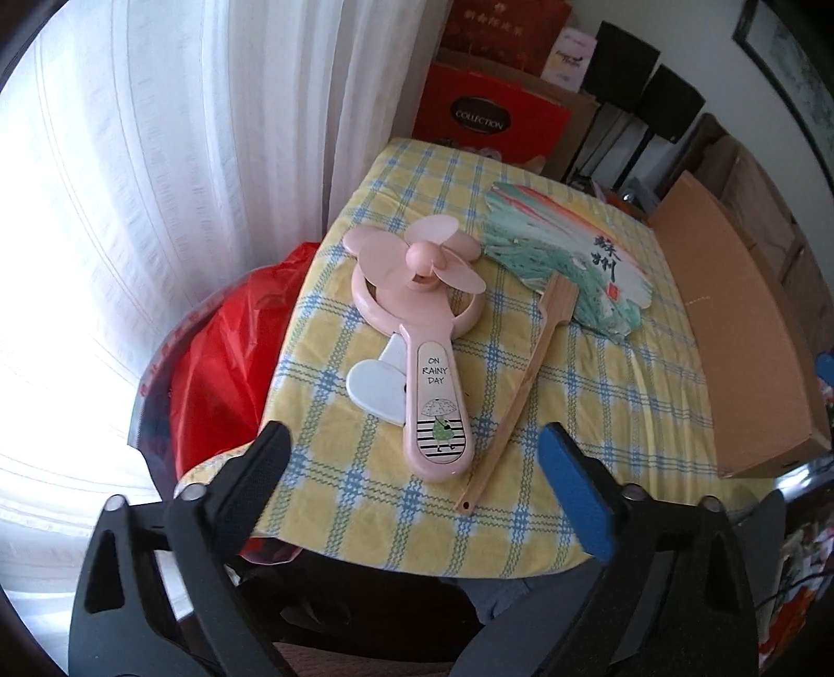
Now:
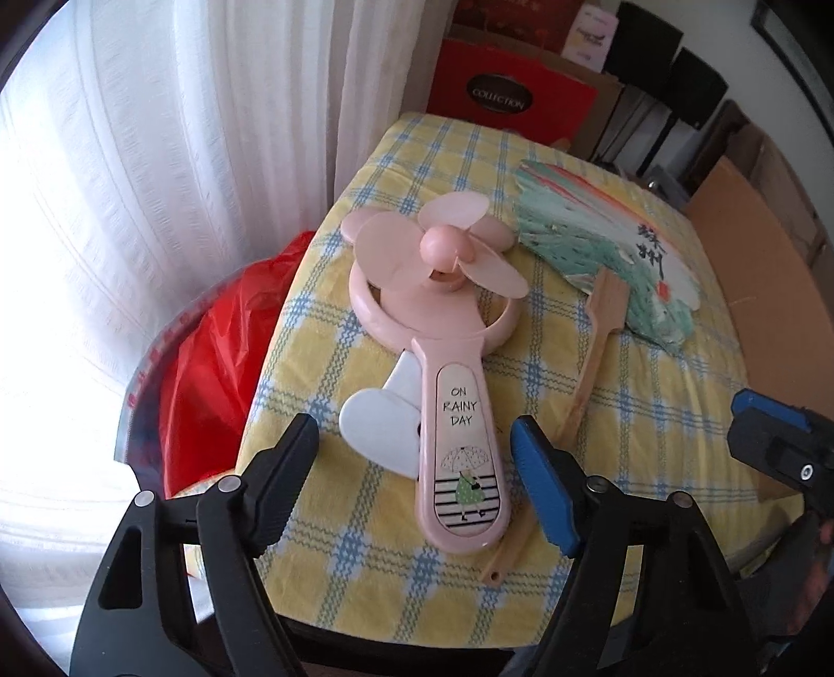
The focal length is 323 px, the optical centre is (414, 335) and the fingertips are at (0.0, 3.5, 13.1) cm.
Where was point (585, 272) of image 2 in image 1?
[540, 276]
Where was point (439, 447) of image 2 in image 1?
[420, 398]
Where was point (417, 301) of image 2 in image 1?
[403, 298]
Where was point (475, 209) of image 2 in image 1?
[448, 229]
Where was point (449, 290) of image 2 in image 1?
[427, 289]
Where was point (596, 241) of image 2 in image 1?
[552, 251]
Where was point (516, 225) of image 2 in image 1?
[484, 239]
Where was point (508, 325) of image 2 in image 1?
[472, 315]
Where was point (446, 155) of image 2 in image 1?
[428, 180]
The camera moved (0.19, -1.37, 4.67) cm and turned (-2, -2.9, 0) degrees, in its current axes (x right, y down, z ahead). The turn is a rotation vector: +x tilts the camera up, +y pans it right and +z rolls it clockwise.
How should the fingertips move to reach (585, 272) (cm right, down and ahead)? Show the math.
Match in image 1: (540, 276)
Lens distortion: too large to triangulate
Estimated depth ≈ 17.3 cm
Right of the camera ≈ 10.3 cm
Down from the camera ≈ -3.8 cm
From the fingertips = (right, down, depth) - fingertips = (10.3, -3.8, 17.3) - (0.0, 3.5, 13.1) = (10.3, -7.3, 4.2) cm
Between the fingers? no
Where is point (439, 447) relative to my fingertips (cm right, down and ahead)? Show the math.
Match in image 1: (420, 398)
Lens distortion: small
Without the rotation = (420, 398) rotated by (2, 2.9, 0) degrees = (436, 386)
Parallax in y = 386 - 447 = -61 px
Pixels from centre = 386 - 335 = 51 px
Depth = (focal length × move down - pixels from centre × move ahead) / parallax = (323 × (-1.37) - 51 × 4.67) / (-61) = (-442.51 - 238.17) / (-61) = -680.68 / (-61) = 11.2 cm
Right of the camera = (x - centre x) × depth / focal length = (439 - 414) × 11.2 / 323 = 0.9 cm
Down from the camera = (y - centre y) × depth / focal length = (447 - 335) × 11.2 / 323 = 3.9 cm
From the fingertips = (right, down, depth) - fingertips = (0.9, 3.9, 11.2) - (0.0, 3.5, 13.1) = (0.9, 0.4, -1.9) cm
Between the fingers? yes
